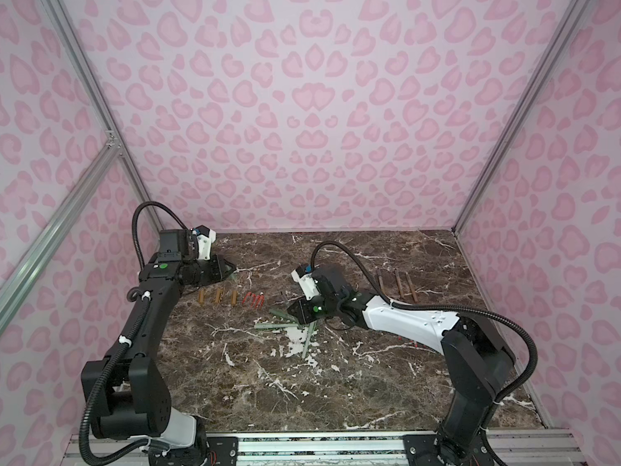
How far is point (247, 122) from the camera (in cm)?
94.1
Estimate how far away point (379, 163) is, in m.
1.045
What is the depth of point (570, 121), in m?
0.771
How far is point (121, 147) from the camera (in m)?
0.953
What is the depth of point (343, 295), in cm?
70.3
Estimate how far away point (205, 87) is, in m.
0.864
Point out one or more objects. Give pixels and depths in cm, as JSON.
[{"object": "green pen", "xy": [259, 325], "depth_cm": 96.5}]
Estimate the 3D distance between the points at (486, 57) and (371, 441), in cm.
103.4
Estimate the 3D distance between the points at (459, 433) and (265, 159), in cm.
90.1
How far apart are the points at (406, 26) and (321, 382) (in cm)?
94.4
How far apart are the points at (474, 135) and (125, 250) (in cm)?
118.2
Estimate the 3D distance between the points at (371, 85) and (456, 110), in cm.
27.2
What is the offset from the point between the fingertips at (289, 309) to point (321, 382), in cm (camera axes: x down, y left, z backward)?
19.9, -8.9, 1.5
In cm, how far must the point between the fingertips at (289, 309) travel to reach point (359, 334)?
24.2
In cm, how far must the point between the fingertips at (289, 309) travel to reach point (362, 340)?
24.7
